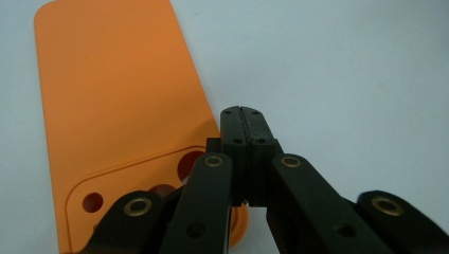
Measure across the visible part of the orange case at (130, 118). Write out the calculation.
Physical span ~ 7.1 cm
Endpoints: (45, 128), (208, 109)
Apparent span = sqrt((208 - 45)**2 + (128 - 109)**2) = 164 px
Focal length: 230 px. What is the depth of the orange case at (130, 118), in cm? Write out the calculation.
Distance from the camera = focal length * physical span / apparent span = 230 * 7.1 / 164 = 10.0 cm
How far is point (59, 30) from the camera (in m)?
0.122
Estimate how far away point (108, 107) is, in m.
0.103
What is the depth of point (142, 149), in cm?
9.6
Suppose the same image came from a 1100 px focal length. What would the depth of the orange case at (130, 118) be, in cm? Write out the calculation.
Distance from the camera = focal length * physical span / apparent span = 1100 * 7.1 / 164 = 47.6 cm
